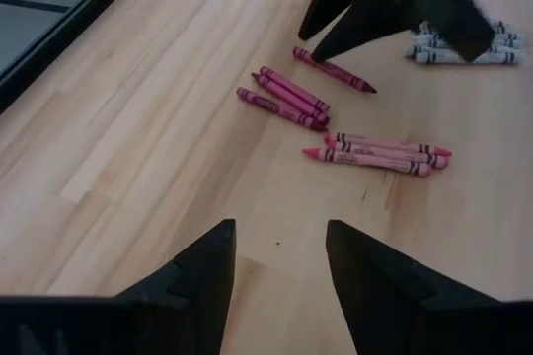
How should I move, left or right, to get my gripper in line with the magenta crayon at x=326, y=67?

right

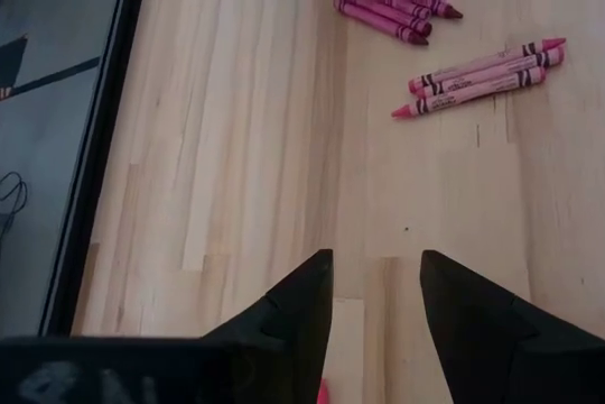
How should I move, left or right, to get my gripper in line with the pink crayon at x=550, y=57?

right

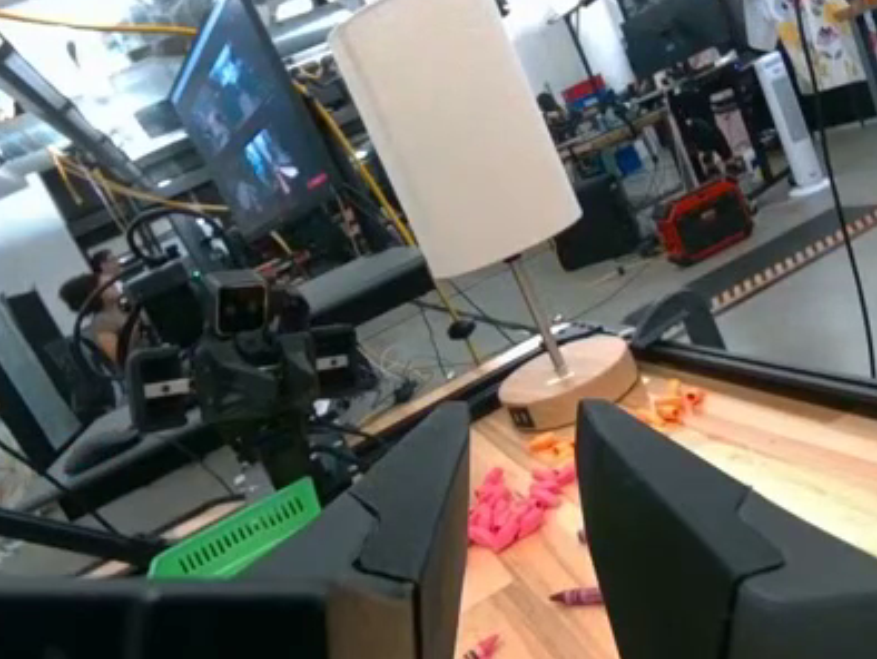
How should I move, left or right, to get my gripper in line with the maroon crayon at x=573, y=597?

right

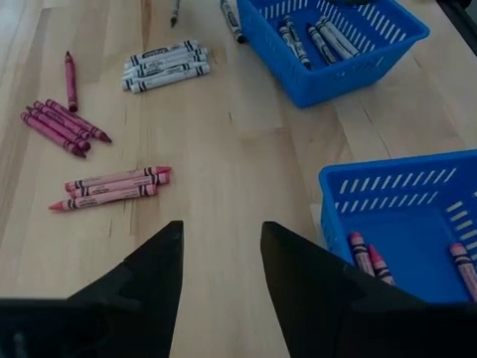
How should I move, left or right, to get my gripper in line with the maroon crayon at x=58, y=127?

left

